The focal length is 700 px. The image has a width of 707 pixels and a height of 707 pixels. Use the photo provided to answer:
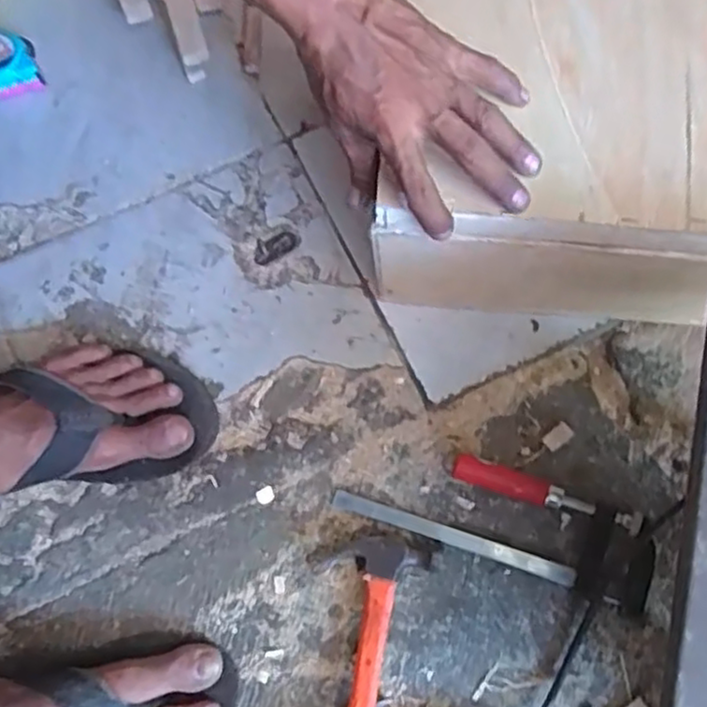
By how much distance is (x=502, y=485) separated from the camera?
0.544 meters

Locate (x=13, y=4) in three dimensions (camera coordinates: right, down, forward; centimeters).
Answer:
(-34.1, -35.1, 77.1)

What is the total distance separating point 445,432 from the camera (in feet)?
1.903

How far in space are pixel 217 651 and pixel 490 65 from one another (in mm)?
457

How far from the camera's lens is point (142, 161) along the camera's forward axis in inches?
26.58

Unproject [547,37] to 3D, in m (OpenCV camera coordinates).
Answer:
(0.141, -0.225, 0.510)

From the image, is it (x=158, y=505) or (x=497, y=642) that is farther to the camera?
(x=158, y=505)

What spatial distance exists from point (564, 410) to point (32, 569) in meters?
0.453

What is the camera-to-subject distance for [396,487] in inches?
22.36

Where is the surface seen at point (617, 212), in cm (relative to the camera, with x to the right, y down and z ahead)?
(17.6, -9.3, 45.8)

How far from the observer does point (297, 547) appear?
0.558 m

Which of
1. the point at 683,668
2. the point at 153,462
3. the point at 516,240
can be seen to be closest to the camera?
the point at 683,668

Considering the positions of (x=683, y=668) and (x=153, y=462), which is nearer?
(x=683, y=668)

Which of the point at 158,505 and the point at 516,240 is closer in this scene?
the point at 516,240

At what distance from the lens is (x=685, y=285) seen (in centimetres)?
51.5

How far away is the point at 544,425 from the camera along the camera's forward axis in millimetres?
573

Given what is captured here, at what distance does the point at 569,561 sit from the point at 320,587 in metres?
0.200

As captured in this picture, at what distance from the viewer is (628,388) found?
0.585m

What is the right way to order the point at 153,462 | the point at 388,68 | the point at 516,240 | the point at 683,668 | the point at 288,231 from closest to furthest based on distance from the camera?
the point at 683,668
the point at 388,68
the point at 516,240
the point at 153,462
the point at 288,231

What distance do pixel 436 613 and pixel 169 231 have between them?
40.4cm

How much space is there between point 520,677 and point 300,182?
46.3 cm

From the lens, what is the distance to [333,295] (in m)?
0.617
